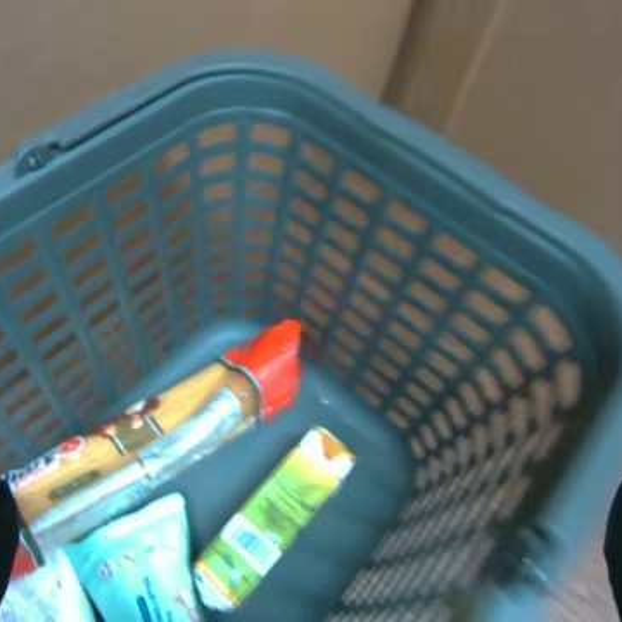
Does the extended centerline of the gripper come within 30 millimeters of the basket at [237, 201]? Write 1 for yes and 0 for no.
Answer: 0
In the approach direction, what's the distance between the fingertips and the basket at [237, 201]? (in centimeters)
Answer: about 33 centimeters
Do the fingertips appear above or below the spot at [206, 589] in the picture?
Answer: above
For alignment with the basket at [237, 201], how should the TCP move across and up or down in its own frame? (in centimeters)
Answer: left by 5 centimeters, down by 3 centimeters
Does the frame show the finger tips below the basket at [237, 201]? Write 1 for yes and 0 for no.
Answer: 1
